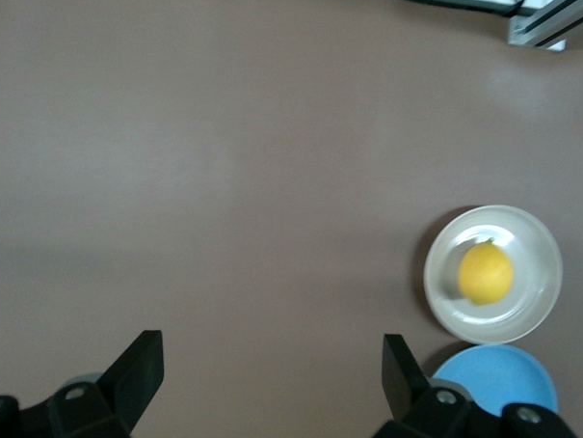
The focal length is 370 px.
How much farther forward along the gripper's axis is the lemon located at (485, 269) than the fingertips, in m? 0.313
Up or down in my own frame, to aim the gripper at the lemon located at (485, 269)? down
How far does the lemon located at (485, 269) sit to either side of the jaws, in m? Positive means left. -0.252
